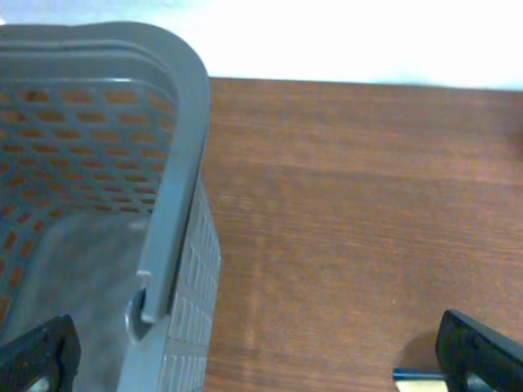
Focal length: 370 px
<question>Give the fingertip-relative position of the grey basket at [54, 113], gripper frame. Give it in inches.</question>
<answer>left: 7 inches; up: 0 inches; forward: 10 inches</answer>
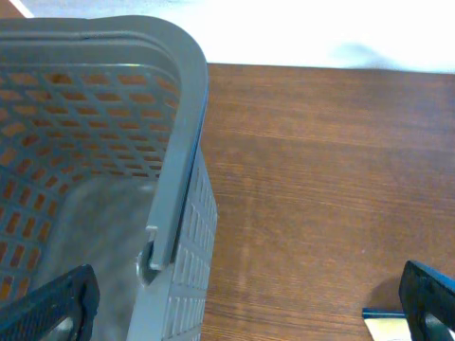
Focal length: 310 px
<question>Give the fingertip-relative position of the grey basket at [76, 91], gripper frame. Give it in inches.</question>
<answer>left: 7 inches; up: 0 inches; forward: 10 inches</answer>
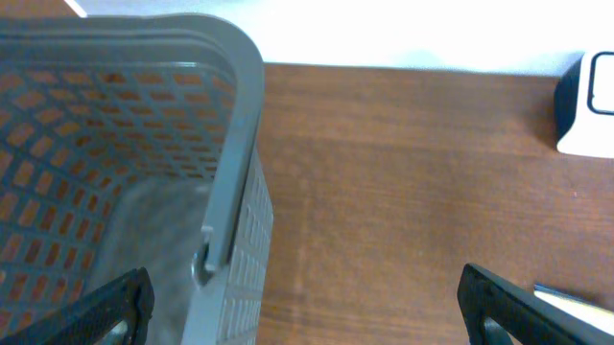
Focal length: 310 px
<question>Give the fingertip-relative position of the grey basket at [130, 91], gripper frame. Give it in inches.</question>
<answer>left: 7 inches; up: 0 inches; forward: 10 inches</answer>
